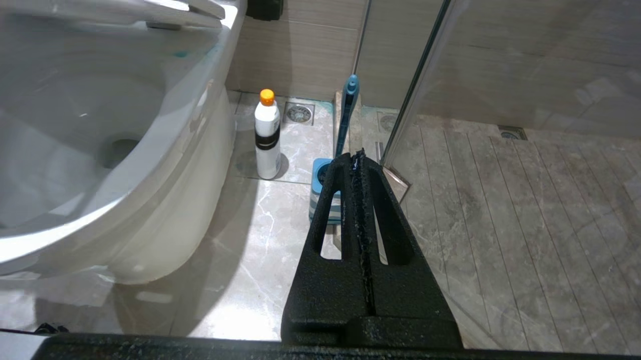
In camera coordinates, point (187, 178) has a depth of 63.6 centimeters.
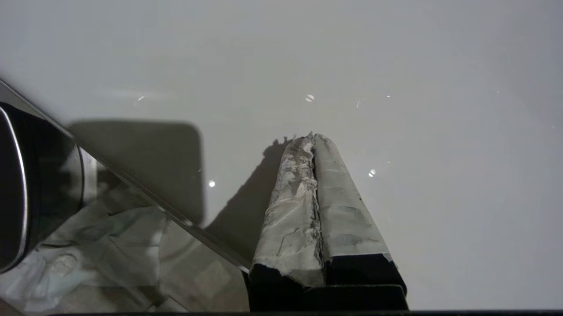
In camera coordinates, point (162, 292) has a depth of 58.2 centimeters.
